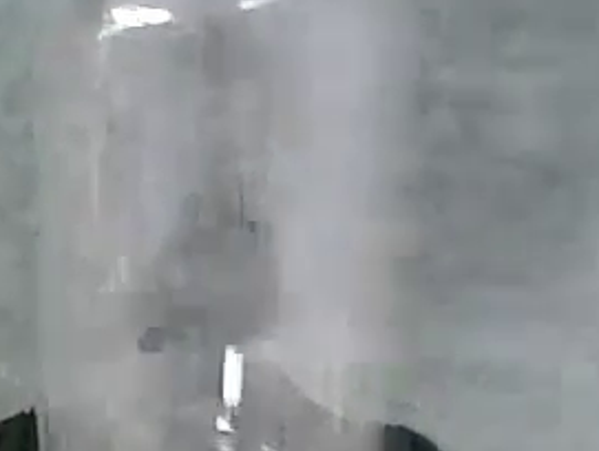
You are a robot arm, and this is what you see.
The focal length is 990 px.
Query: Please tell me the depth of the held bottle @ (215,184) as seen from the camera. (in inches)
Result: Its depth is about 4.8 in.
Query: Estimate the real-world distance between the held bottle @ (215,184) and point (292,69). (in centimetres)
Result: Estimated: 1.6 cm.
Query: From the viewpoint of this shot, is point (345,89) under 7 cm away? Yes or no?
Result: No
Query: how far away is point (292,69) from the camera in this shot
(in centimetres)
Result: Looks like 12.0 cm.
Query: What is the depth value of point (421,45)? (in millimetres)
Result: The depth is 129 mm.
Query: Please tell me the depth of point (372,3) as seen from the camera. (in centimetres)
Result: It's 12.5 cm away.
